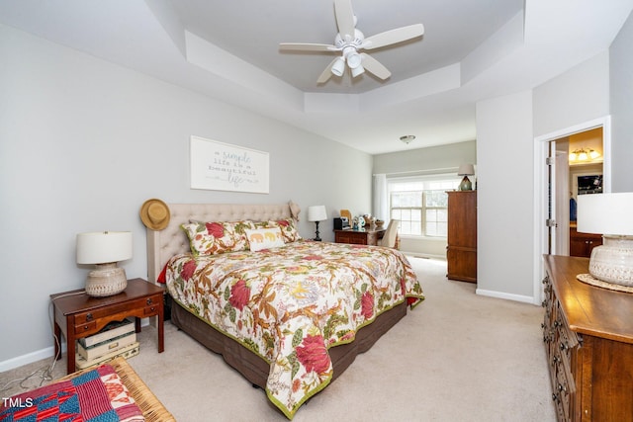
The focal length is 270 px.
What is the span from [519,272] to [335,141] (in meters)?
3.78

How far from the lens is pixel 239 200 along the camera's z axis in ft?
12.0

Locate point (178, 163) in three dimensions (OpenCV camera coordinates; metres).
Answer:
(-1.55, -0.53, 3.04)

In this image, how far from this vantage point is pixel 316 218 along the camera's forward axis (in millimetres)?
4539

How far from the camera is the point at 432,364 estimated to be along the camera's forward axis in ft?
6.75

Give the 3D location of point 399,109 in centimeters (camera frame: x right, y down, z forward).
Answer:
(117, -145, 384)

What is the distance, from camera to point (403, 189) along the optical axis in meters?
6.98

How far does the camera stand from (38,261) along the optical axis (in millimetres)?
2148

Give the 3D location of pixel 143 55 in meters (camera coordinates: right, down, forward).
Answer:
(-1.56, -1.41, 2.45)

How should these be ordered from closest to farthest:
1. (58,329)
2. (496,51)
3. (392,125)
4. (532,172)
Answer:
(58,329) → (496,51) → (532,172) → (392,125)

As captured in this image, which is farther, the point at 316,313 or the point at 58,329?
the point at 58,329

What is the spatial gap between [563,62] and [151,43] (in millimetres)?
3789

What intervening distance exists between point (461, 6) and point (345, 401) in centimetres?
315

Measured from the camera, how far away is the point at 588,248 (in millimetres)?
4633

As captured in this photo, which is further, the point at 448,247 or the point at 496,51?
the point at 448,247

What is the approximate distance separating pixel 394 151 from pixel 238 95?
4466mm

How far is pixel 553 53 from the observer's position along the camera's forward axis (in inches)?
97.2

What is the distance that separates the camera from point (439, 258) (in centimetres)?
631

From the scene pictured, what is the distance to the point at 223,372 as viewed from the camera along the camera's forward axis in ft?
6.46

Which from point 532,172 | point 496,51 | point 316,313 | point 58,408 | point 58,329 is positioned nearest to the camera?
point 58,408

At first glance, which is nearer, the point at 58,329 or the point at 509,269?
the point at 58,329

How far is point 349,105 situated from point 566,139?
3.03 metres

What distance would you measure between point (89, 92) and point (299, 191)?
113 inches
